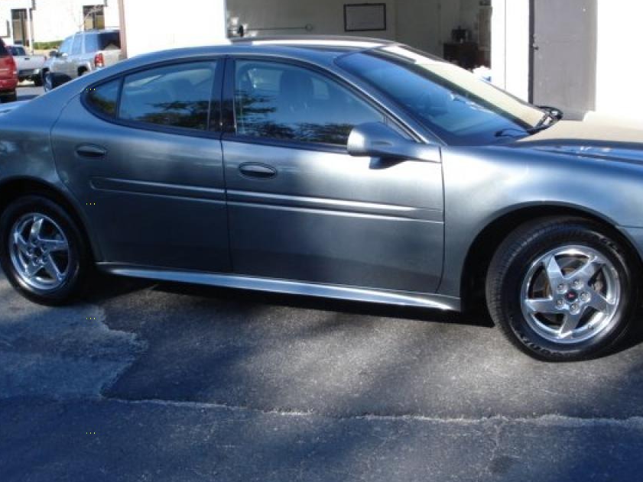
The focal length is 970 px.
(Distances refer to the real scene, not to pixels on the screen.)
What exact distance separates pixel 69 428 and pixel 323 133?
1949mm

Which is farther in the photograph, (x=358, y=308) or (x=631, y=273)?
(x=358, y=308)

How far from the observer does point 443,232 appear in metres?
4.70

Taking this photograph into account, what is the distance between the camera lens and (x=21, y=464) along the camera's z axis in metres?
3.95

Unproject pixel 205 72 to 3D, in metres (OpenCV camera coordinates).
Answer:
(-0.65, -0.95, 5.44)

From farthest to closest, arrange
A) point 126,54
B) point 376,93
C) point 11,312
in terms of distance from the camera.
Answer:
point 126,54 → point 11,312 → point 376,93

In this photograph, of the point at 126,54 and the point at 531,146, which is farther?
the point at 126,54

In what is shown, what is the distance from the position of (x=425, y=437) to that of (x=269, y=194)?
5.43 ft

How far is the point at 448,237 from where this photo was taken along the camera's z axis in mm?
4701

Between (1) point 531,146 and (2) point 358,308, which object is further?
(2) point 358,308

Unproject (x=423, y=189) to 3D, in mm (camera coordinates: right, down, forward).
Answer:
(494, -253, 4706)

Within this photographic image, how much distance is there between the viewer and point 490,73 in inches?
440

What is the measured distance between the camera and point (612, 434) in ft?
12.9

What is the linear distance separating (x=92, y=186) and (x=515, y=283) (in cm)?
248

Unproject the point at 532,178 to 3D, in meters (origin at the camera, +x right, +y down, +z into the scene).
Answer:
(0.98, -0.29, 4.51)

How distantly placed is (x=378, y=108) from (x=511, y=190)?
85 cm

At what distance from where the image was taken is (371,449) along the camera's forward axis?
3912 mm

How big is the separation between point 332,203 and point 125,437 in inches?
61.4

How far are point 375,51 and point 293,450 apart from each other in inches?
103

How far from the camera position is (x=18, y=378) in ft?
16.0

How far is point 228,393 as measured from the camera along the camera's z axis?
4538 millimetres

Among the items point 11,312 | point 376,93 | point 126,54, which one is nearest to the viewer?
point 376,93

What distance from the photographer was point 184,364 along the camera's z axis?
16.2ft
